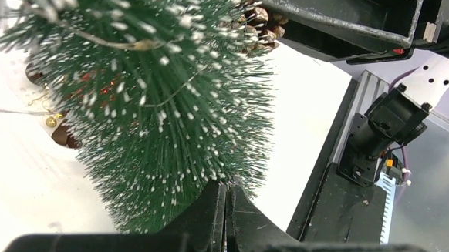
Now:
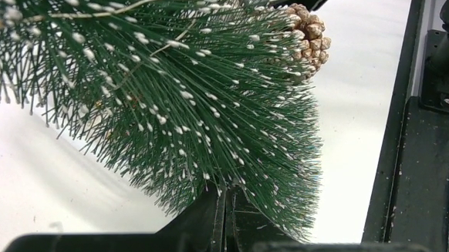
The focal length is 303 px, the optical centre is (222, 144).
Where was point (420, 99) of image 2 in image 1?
[338, 166]
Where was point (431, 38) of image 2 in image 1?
[356, 120]
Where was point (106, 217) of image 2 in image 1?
[21, 204]
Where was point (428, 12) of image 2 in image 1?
[358, 99]
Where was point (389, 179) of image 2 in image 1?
[299, 228]
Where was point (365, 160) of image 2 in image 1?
[284, 207]
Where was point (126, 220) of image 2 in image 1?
[43, 211]
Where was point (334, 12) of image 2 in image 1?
[288, 74]
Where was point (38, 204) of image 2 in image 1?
out of view
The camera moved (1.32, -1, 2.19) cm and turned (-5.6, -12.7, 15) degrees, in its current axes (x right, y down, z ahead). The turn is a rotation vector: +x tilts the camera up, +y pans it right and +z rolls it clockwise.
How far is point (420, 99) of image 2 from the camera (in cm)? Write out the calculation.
Match in image 1: (338, 166)
Lens distortion: small
Without the rotation = (338, 166) rotated by (5.6, 12.7, -15) degrees = (421, 93)
Parallax in y = 93 - 99 = -6 px, too small to triangulate
Estimated depth ~ 46.1 cm
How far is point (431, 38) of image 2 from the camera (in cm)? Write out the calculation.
Match in image 1: (356, 120)
Lens distortion: small
Without the rotation = (356, 120) rotated by (5.6, 12.7, -15) degrees = (432, 36)
Parallax in y = 36 - 38 = -2 px, too small to triangulate
Estimated depth ~ 52.9 cm
